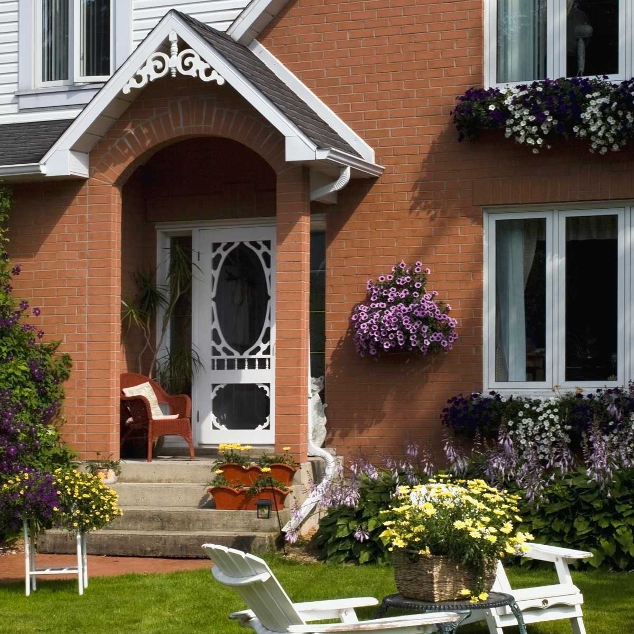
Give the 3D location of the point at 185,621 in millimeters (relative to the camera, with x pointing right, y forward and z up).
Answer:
(-817, 6891, -1893)

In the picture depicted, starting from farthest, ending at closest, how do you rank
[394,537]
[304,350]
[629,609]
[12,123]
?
[12,123], [304,350], [629,609], [394,537]

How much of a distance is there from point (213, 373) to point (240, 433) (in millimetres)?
675

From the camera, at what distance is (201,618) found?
273 inches

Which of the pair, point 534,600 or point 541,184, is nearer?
point 534,600

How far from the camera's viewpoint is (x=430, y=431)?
10.2m

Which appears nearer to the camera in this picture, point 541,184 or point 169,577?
point 169,577

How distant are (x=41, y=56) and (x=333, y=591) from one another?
24.4 ft

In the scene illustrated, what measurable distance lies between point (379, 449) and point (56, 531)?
301 centimetres

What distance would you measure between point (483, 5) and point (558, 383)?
354 centimetres

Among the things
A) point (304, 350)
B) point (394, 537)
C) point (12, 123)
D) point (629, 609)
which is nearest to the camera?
point (394, 537)

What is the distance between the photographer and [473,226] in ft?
33.4

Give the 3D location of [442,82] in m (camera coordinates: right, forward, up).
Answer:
(1.17, 10.30, 2.18)

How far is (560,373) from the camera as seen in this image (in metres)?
10.0

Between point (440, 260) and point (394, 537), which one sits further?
point (440, 260)

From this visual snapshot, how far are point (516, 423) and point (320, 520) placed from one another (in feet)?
6.44

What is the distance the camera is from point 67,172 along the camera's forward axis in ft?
33.1

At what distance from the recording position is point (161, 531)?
9.28 m

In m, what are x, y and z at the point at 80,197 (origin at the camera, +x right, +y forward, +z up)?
(-2.23, 10.42, 1.13)

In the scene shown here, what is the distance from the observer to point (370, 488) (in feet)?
29.6

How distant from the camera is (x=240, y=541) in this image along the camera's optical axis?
29.3 ft

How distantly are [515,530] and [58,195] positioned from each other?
5.35 metres

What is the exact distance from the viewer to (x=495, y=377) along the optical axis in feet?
33.4
